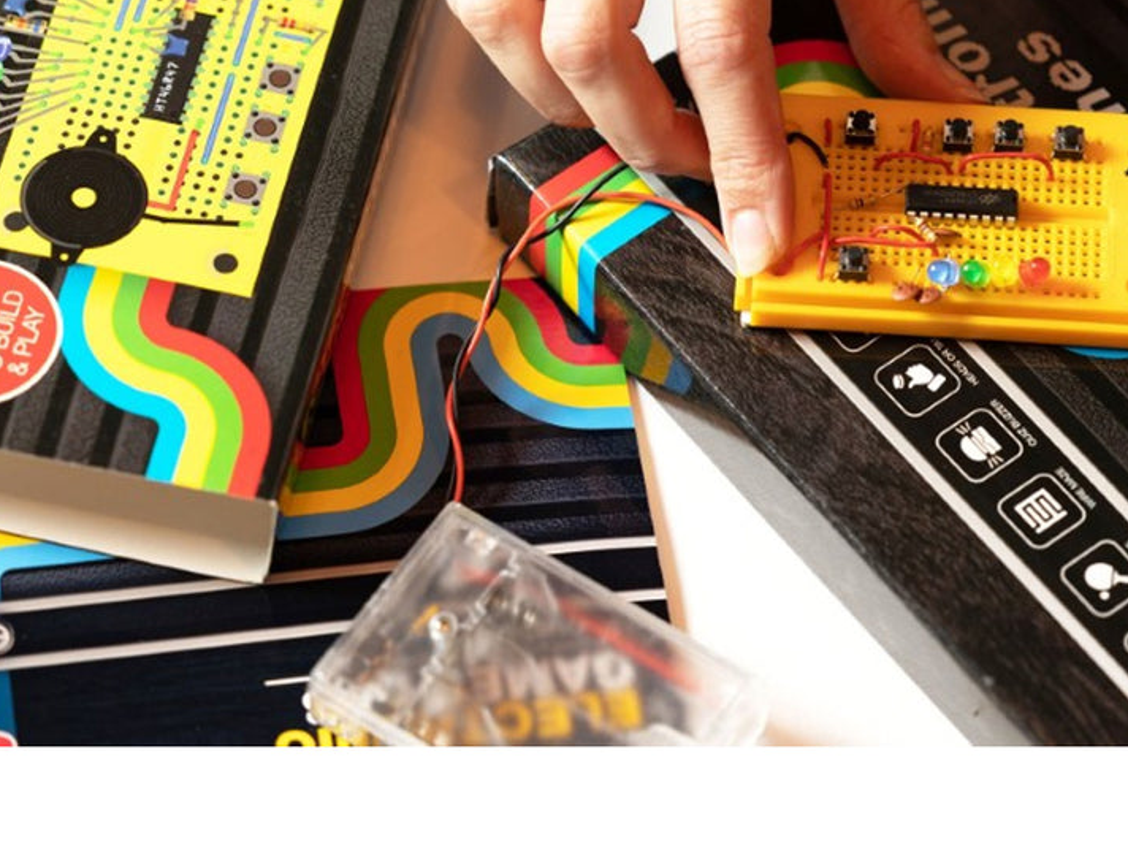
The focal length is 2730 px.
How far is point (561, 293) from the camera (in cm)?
55.4
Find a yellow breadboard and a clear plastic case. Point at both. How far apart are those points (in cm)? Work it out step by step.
Yellow breadboard: pixel (973, 224), depth: about 52.9 cm
Clear plastic case: pixel (518, 656), depth: about 50.3 cm
Offset in the image plane: about 11.8 cm
Depth offset = 52.9 - 50.3 = 2.6 cm
Straight-line distance = sqrt(offset in the image plane^2 + depth offset^2) = sqrt(11.8^2 + 2.6^2) = 12.1 cm
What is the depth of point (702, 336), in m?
0.524
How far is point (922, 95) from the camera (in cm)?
54.9
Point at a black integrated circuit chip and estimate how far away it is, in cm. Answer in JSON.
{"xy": [960, 203], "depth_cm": 52.7}
